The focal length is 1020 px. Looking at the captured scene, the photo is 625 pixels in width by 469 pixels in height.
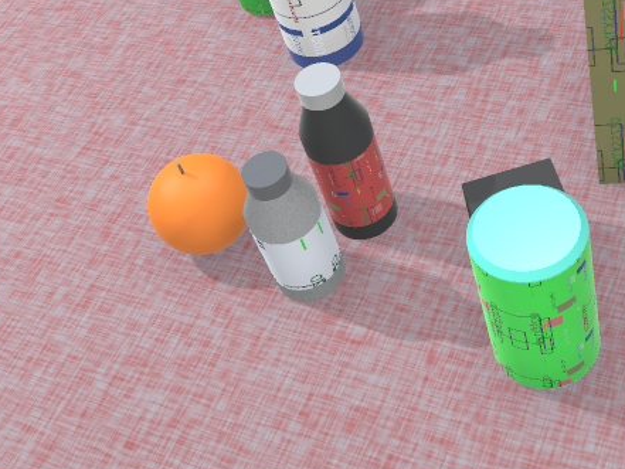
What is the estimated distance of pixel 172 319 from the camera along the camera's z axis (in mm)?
730

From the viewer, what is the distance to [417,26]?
0.853m

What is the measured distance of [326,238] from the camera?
67.7 centimetres

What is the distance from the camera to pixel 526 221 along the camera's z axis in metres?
0.547

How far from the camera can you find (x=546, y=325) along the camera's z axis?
0.560 meters

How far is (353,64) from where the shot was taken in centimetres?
84.4

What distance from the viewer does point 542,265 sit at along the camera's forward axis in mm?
527
